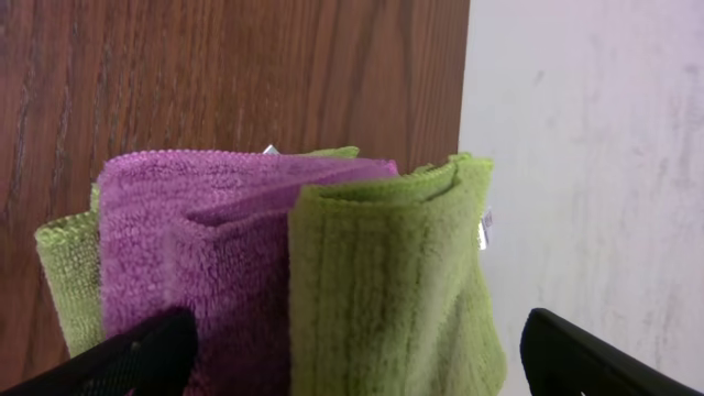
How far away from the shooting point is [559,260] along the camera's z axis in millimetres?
273

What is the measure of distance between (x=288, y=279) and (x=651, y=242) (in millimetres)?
257

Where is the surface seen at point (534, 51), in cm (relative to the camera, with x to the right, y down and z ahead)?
(14.5, -11.9, 28.7)

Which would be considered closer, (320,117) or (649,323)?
(320,117)

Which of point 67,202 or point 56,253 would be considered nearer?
point 56,253

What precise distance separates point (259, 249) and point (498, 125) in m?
0.26

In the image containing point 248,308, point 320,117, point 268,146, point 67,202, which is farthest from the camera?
point 320,117

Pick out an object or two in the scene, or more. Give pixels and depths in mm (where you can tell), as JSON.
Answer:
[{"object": "green cloth", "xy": [384, 287]}, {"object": "purple cloth", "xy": [198, 253], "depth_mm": 97}]

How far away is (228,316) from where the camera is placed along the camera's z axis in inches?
3.95

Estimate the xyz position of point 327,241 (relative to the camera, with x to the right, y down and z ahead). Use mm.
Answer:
(-8, 12, 98)

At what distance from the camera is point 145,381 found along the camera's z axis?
0.249 ft

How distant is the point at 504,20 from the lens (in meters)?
0.30

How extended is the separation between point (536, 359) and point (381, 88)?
0.599ft

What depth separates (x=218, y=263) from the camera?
0.322ft

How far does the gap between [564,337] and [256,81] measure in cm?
15.9

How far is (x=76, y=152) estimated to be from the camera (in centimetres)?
12.8

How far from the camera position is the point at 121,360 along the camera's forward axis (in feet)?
0.22

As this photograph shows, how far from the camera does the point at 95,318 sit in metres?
0.11
